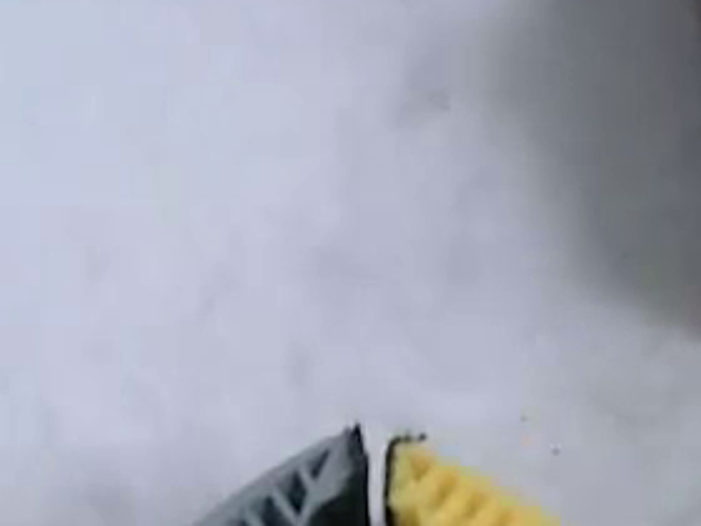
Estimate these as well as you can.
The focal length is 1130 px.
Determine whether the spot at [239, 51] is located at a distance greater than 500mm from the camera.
no
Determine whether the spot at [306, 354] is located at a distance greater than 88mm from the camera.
yes
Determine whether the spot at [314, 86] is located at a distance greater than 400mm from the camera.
no
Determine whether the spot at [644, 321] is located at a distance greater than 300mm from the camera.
no
